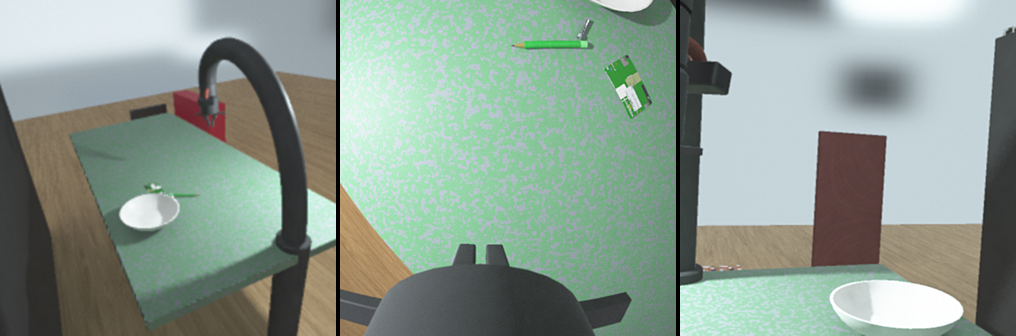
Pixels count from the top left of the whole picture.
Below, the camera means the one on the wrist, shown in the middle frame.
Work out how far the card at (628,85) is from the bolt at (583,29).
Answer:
0.106 m
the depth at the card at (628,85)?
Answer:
0.290 m
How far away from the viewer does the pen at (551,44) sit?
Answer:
0.265 m
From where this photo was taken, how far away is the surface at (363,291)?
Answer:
1.114 m
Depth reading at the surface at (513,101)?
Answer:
0.288 m
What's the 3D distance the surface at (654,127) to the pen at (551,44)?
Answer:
0.206 m
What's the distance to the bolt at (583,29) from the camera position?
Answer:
0.264 m
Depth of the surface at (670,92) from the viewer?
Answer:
0.296 m
